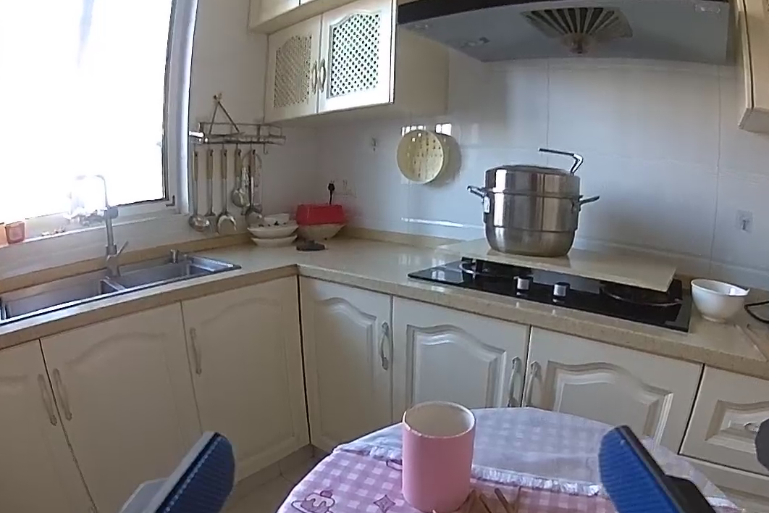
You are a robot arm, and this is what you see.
<question>check: width of the pink cup < 0.03 meters?</question>
<answer>No.</answer>
<question>What's the range from the camera to the steel pot?</question>
<answer>About 1.150 meters.</answer>
<question>What distance is there between the pink cup seen at (429, 482) and the steel pot seen at (529, 203)?</question>
<answer>About 0.878 meters.</answer>
